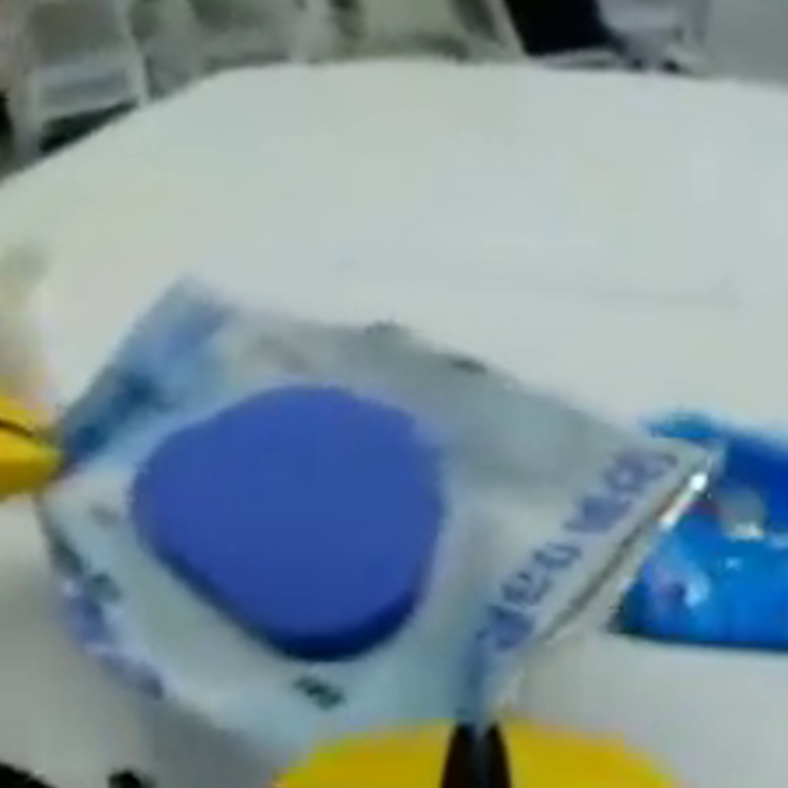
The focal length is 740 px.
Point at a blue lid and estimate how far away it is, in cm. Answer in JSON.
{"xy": [292, 506], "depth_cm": 18.4}
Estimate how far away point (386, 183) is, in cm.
55.3
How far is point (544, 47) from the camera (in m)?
1.880
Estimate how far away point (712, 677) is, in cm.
21.0
